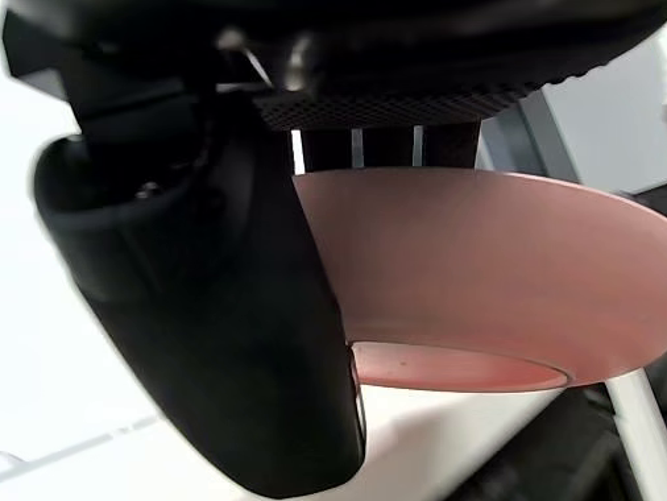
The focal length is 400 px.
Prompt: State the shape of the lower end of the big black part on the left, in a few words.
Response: Tapered with a rounded end

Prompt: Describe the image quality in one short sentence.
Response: The image is somewhat blurry, with very bright, washed-out areas on the left.

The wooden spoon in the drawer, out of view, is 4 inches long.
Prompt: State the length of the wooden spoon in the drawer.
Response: 4 inches

Prompt: What is the distance between the camera and the spot at column 154, row 385? [mm] Leave out the unit.
Response: 69

Prompt: Estimate the camera's range to the pink bowl at column 501, row 269. [mm] Leave out the unit.
Response: 76

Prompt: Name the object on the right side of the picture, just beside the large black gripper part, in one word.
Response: Bowl

